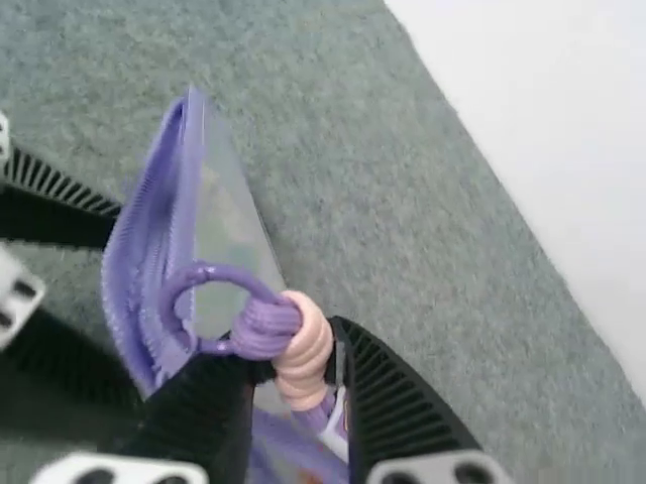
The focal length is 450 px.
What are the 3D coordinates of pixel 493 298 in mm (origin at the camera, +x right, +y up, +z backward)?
(149, -53, -427)

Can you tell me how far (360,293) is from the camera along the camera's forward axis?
36.7 cm

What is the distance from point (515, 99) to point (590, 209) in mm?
127

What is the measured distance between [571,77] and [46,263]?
1.413ft

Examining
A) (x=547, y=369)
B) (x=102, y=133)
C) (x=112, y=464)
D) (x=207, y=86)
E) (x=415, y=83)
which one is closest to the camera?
(x=112, y=464)

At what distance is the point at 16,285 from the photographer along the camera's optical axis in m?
0.11

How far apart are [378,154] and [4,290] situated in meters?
0.35

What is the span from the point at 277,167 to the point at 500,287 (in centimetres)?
23.9

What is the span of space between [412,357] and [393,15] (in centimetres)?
37.3

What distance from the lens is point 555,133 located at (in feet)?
1.41

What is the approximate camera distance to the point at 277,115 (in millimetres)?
392

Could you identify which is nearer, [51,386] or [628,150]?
[51,386]

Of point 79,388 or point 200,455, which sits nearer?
point 200,455

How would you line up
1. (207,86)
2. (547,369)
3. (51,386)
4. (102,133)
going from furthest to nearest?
(547,369), (207,86), (102,133), (51,386)

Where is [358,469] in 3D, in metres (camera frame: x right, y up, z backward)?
(0.004, -0.039, -0.078)

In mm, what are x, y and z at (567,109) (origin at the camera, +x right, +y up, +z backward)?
(211, 120, -412)

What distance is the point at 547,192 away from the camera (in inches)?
17.99

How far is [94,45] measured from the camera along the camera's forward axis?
34.1cm

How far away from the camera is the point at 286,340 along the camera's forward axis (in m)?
0.10

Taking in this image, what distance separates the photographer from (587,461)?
1.344ft

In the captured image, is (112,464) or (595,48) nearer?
(112,464)

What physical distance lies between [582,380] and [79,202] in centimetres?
46.0

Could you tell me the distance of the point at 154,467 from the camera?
7.0 centimetres
